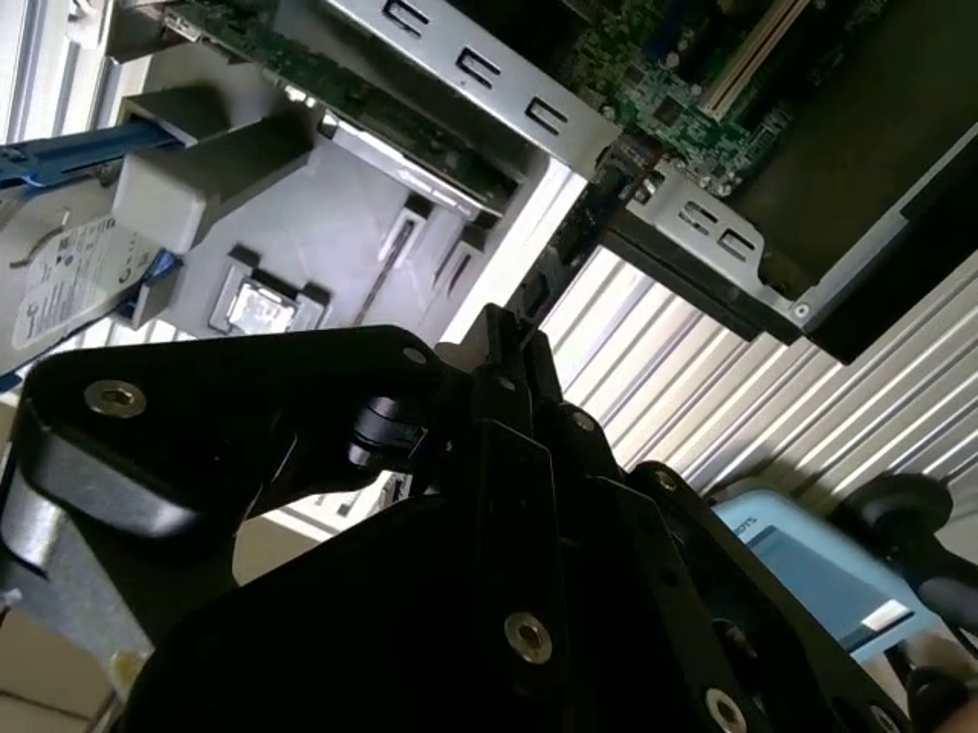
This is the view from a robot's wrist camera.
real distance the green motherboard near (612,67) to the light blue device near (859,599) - 42.5 centimeters.
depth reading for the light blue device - 45.6 centimeters.
